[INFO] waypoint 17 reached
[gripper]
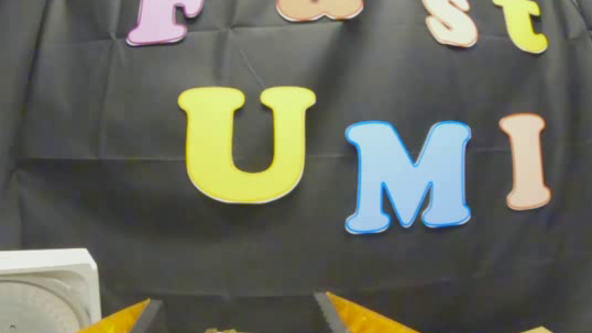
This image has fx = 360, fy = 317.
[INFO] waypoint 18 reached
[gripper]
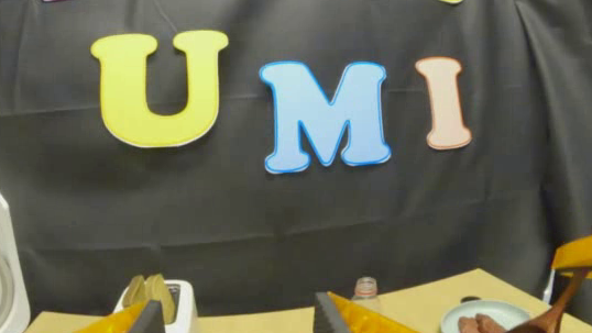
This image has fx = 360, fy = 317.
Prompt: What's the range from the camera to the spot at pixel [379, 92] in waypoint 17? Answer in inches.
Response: 37.1 inches

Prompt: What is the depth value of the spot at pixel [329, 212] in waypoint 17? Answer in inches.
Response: 36.2 inches

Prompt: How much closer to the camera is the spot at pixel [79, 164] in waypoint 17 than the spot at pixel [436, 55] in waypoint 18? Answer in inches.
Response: 6.8 inches

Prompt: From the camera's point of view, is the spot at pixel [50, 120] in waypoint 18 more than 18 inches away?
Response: yes

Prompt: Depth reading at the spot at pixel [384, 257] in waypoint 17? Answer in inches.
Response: 36.2 inches

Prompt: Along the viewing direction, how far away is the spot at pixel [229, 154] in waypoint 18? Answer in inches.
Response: 36.0 inches

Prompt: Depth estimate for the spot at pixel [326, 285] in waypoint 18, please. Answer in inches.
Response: 40.4 inches

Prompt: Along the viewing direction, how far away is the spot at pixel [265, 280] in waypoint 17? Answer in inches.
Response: 35.5 inches

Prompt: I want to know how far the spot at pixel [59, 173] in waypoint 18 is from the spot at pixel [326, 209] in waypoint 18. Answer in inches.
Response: 29.5 inches

